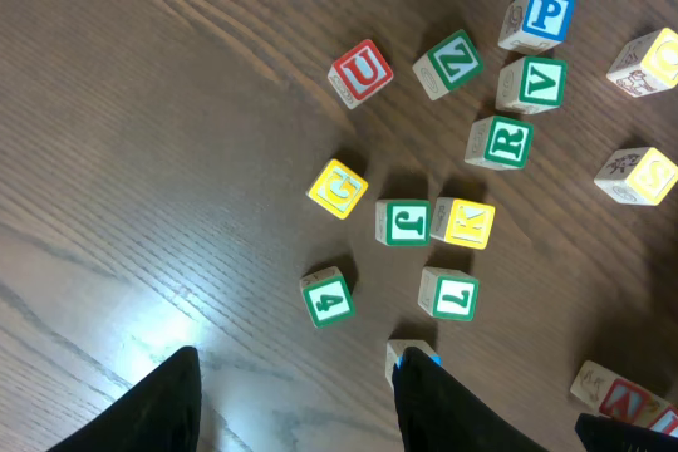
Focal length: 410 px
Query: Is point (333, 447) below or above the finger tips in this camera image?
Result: below
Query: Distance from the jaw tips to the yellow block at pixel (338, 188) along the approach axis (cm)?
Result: approx. 18.1 cm
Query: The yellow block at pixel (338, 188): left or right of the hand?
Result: right
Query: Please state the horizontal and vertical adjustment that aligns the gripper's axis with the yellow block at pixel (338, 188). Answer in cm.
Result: right 2.8 cm, down 2.3 cm
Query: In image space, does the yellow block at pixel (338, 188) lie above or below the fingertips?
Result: above
